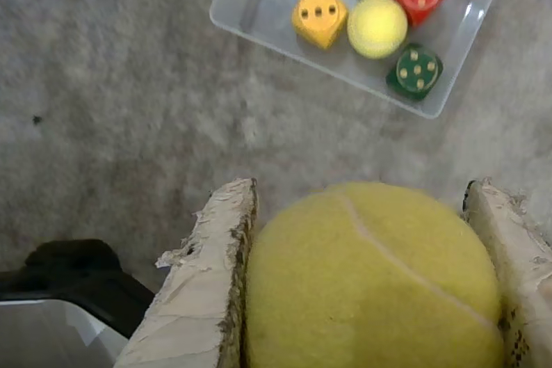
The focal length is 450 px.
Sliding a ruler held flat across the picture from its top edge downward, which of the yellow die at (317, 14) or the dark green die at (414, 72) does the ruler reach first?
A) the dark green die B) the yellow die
B

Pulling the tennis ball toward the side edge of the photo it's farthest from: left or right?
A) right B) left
B

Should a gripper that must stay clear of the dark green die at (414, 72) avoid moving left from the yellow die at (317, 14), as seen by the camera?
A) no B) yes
A

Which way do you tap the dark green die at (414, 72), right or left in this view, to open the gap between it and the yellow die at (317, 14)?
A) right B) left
A

